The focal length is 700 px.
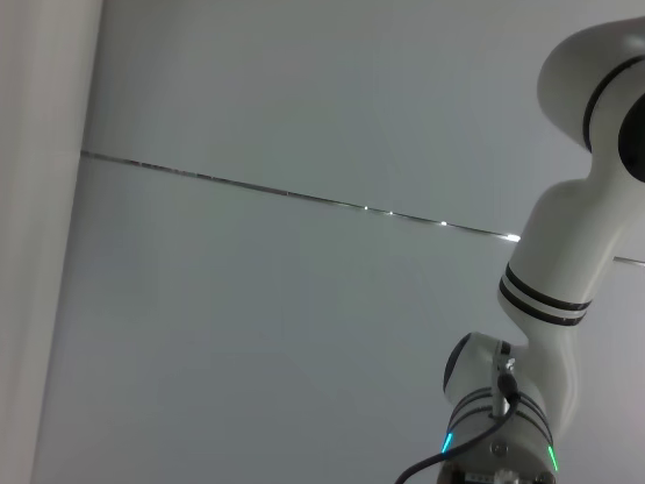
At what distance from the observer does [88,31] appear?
63.5 centimetres

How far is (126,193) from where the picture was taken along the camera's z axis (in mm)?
736

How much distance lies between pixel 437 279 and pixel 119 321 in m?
0.356

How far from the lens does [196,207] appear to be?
0.749 metres

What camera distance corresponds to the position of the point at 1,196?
1.516ft

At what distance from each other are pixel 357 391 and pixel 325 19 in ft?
1.373

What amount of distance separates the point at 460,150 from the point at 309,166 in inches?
6.67

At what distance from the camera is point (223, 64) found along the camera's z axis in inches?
27.75

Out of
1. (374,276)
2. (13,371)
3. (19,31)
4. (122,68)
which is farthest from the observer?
(374,276)

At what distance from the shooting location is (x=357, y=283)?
31.28 inches

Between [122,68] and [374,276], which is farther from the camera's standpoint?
[374,276]

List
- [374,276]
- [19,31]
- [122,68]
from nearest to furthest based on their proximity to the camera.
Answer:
[19,31] < [122,68] < [374,276]

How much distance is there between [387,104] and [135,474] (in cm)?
50.3

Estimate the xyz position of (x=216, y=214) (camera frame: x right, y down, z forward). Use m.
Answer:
(-0.113, -0.029, 0.753)

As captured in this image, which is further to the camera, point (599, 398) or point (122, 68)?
point (599, 398)

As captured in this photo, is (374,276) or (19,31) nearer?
(19,31)

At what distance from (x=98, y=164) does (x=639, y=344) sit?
0.661m

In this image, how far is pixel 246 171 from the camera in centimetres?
74.1

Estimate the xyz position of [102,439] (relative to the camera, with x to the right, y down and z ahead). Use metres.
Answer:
(-0.244, 0.220, 0.800)

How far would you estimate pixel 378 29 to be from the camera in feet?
2.355

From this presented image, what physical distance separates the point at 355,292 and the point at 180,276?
0.634ft

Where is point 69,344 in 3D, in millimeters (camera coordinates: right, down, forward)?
(-270, 110, 767)

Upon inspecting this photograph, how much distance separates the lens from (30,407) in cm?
72.4
